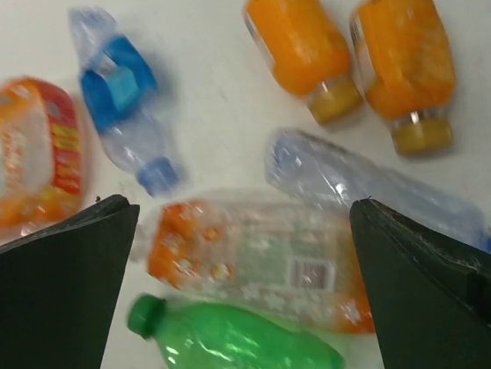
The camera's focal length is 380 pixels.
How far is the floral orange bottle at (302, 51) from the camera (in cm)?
28.5
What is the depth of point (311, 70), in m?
0.29
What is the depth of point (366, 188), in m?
0.26
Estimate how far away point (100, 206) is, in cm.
12.6
